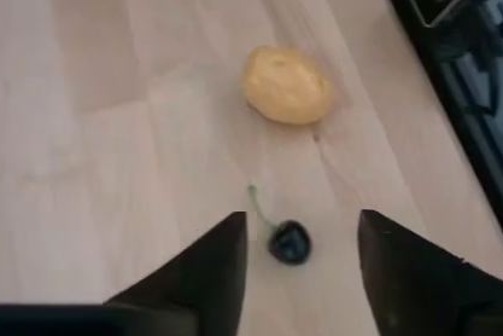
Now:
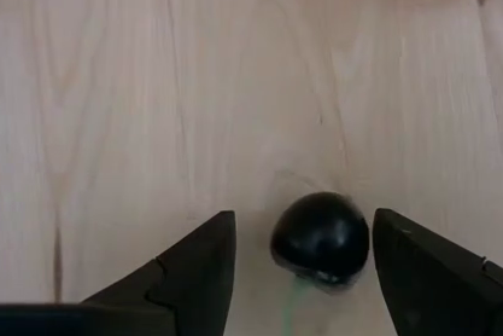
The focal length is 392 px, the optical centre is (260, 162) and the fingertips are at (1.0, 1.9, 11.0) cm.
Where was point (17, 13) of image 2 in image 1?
[84, 178]
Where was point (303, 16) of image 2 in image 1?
[233, 160]
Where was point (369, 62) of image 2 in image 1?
[270, 178]
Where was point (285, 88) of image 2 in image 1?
[230, 197]
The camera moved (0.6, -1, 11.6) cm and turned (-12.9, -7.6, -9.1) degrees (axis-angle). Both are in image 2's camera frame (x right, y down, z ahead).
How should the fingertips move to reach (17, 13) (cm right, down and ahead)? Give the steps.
Match in image 1: (84, 178)
Lens distortion: small
With the camera's turn undone = (84, 178) rotated by (12.9, 7.6, 9.1) degrees = (147, 67)
Shift in x = 147 - 17 = 130 px
Pixels from centre = 147 - 260 = -113 px
Depth = (focal length * move right - pixels from centre * move ahead) / shift = (392 * 0.6 - (-113) * 11.6) / 130 = (235.2 - (-1310.8)) / 130 = 1546 / 130 = 11.9 cm
Right of the camera = (x - centre x) * depth / focal length = (17 - 260) * 11.9 / 392 = -7.4 cm
Down from the camera = (y - centre y) * depth / focal length = (13 - 162) * 11.9 / 392 = -4.5 cm
From the fingertips = (right, down, depth) - fingertips = (-7.4, -4.5, 11.9) - (1.0, 1.9, 11.0) = (-8.4, -6.4, 0.9) cm
If I closed now, would that point be between the fingertips? no
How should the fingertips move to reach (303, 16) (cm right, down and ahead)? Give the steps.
Match in image 1: (233, 160)
Lens distortion: small
With the camera's turn undone = (233, 160) rotated by (12.9, 7.6, 9.1) degrees = (293, 70)
Shift in y = 70 - 16 = 54 px
Pixels from centre = 70 - 162 = -92 px
Depth = (focal length * move down - pixels from centre * move ahead) / shift = (392 * (-1) - (-92) * 11.6) / 54 = (-392 - (-1067.2)) / 54 = 675.2 / 54 = 12.5 cm
Right of the camera = (x - centre x) * depth / focal length = (303 - 260) * 12.5 / 392 = 1.4 cm
Down from the camera = (y - centre y) * depth / focal length = (16 - 162) * 12.5 / 392 = -4.7 cm
From the fingertips = (right, down, depth) - fingertips = (1.4, -4.7, 12.5) - (1.0, 1.9, 11.0) = (0.4, -6.6, 1.5) cm
If I closed now, would that point be between the fingertips? no
